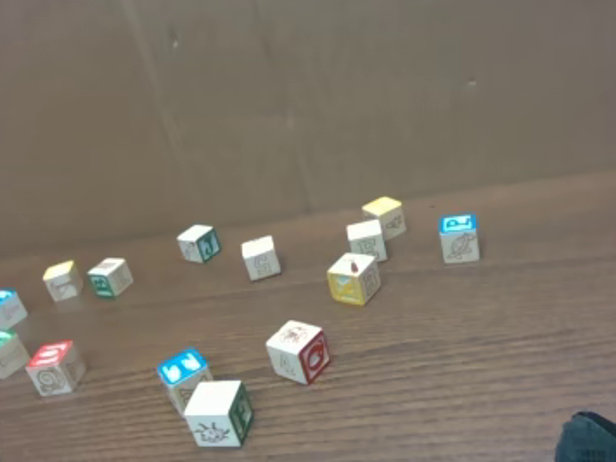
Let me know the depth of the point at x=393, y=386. roughly 36.7 centimetres
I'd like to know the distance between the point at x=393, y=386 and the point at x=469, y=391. roughly 4.8 centimetres
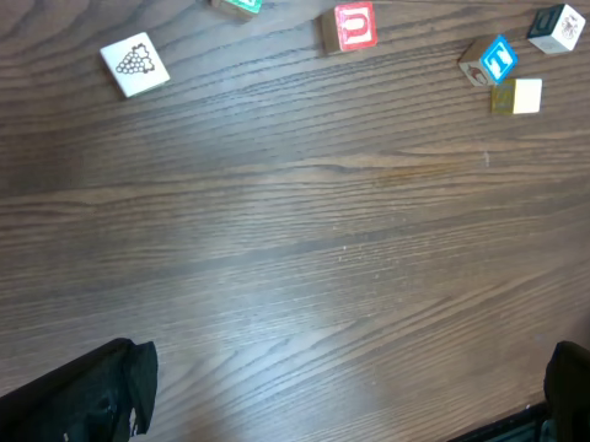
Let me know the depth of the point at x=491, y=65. roughly 32.4 centimetres
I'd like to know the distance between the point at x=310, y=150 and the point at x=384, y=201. roughly 8.7 centimetres
